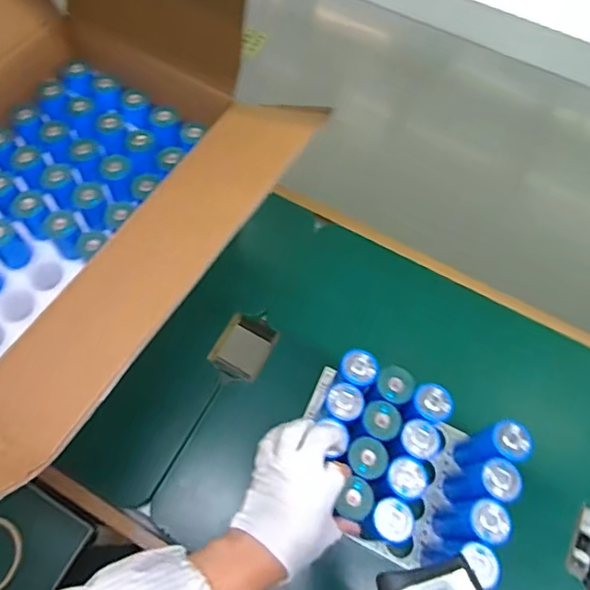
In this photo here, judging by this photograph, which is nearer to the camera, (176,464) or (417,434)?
(417,434)

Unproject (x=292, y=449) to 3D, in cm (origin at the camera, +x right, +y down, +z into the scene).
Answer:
(-0.4, 14.6, 52.4)

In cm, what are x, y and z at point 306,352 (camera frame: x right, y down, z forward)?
(1.5, 8.4, 81.4)

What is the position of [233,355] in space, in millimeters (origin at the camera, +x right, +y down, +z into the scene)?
(-89, 84, 763)

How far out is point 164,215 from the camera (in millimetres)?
533

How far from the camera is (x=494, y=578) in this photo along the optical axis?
1.760 feet

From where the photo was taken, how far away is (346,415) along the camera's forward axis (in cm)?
58.4

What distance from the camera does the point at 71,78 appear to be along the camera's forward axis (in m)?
0.723

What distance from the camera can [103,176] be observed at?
671mm

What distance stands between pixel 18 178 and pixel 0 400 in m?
0.361

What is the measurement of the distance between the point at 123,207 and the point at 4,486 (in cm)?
35.2

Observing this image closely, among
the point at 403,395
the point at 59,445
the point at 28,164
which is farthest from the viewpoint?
the point at 28,164

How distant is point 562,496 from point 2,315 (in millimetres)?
726

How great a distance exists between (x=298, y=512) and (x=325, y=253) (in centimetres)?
43.5

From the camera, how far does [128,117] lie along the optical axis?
2.286 feet

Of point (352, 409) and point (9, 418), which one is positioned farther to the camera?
point (352, 409)

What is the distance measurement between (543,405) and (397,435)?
28.0cm

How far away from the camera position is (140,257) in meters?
0.514

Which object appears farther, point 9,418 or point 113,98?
point 113,98

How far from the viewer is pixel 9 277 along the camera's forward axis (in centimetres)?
64.4

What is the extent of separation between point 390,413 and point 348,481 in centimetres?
8.4

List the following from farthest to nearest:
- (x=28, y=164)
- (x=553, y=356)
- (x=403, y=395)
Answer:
(x=553, y=356)
(x=28, y=164)
(x=403, y=395)

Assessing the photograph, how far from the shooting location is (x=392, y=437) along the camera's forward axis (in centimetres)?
58.0
